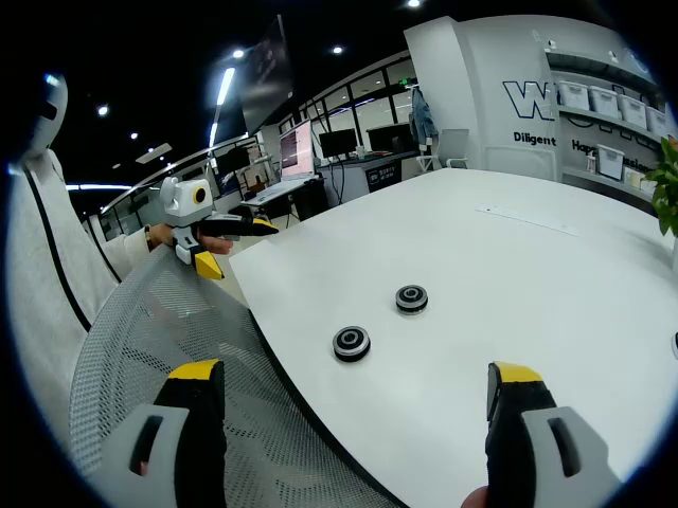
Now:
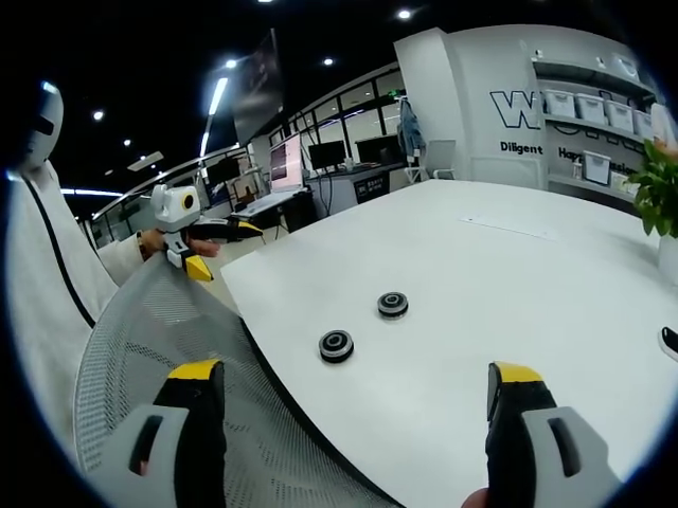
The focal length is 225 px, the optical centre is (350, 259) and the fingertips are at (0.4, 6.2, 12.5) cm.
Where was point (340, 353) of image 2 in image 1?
[355, 352]
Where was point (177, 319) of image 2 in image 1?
[186, 311]
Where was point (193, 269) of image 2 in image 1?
[202, 266]
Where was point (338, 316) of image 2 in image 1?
[352, 311]
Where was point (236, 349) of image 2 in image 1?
[245, 343]
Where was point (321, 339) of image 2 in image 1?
[335, 336]
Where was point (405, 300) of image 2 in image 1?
[424, 294]
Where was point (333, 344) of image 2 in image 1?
[348, 342]
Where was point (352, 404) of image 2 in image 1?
[368, 402]
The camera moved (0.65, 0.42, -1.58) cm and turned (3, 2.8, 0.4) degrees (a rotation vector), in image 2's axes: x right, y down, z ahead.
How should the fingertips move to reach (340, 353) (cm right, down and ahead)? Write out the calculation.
Match in image 1: (355, 352)
Lens distortion: too large to triangulate
Estimated depth ≈ 24.3 cm
Right of the camera ≈ -1.2 cm
Down from the camera ≈ 10.9 cm
Offset = (right, down, depth) - fingertips = (-1.2, 10.9, 24.3) - (0.4, 6.2, 12.5) = (-1.6, 4.7, 11.8) cm
Would the fingertips close on that exact spot? no
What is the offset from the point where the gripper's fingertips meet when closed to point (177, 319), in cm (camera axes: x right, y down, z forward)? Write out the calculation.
Match in image 1: (186, 311)
Lens distortion: too large to triangulate
Estimated depth ≈ 21.6 cm
Right of the camera ≈ -22.1 cm
Down from the camera ≈ 7.6 cm
Offset = (right, down, depth) - fingertips = (-22.1, 7.6, 21.6) - (0.4, 6.2, 12.5) = (-22.5, 1.4, 9.1) cm
Would the fingertips close on that exact spot? no
